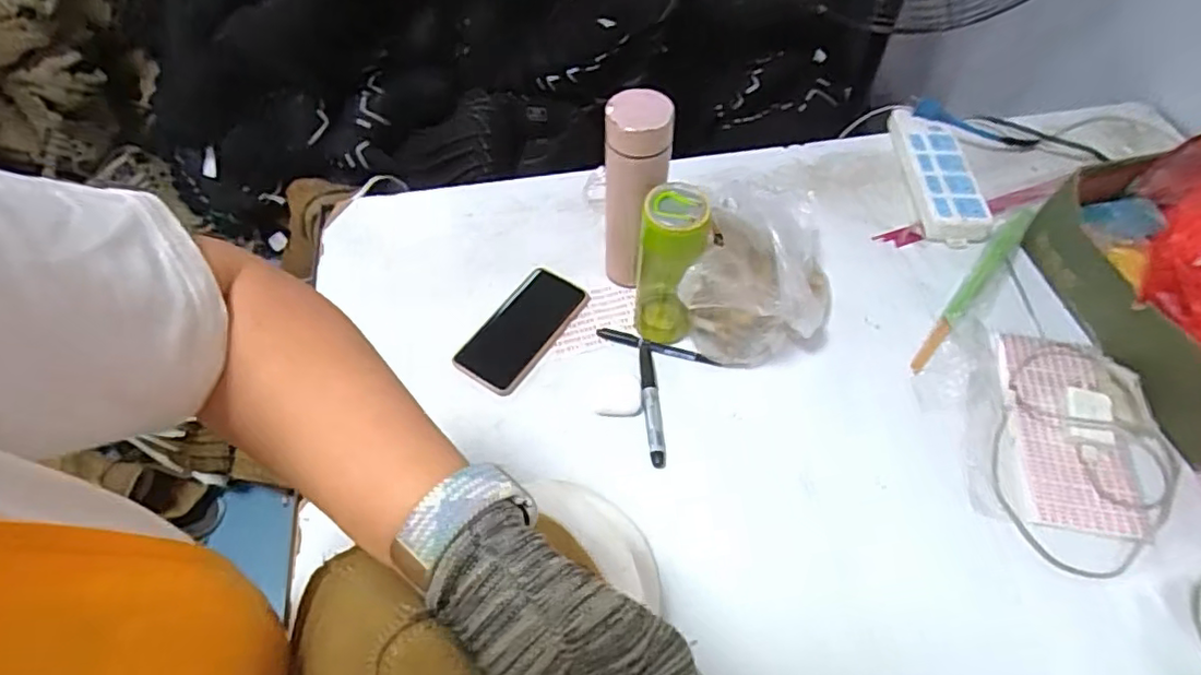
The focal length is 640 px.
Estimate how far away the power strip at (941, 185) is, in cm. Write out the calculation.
Edges: (908, 110), (962, 245)
Real span across the line of sight ≈ 19.3 cm
Span in the image = √((962 - 908)² + (245 - 110)²) = 145 px
Depth = focal length × real span / span in the image = 640 × 19.3 / 145 = 85.2 cm
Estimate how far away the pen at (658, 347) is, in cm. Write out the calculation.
Edges: (596, 331), (721, 365)
Real span across the line of sight ≈ 14.5 cm
Span in the image = √((721 - 596)² + (365 - 331)²) = 130 px
Depth = focal length × real span / span in the image = 640 × 14.5 / 130 = 71.4 cm
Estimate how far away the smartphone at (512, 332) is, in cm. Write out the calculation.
Edges: (567, 280), (477, 381)
Real span across the line of sight ≈ 15.5 cm
Span in the image = √((567 - 477)² + (381 - 280)²) = 135 px
Depth = focal length × real span / span in the image = 640 × 15.5 / 135 = 73.5 cm
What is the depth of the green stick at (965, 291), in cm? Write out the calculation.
Edges: (1034, 207), (910, 367)
Real span across the line of sight ≈ 24.3 cm
Span in the image = √((1034 - 910)² + (367 - 207)²) = 202 px
Depth = focal length × real span / span in the image = 640 × 24.3 / 202 = 77.0 cm
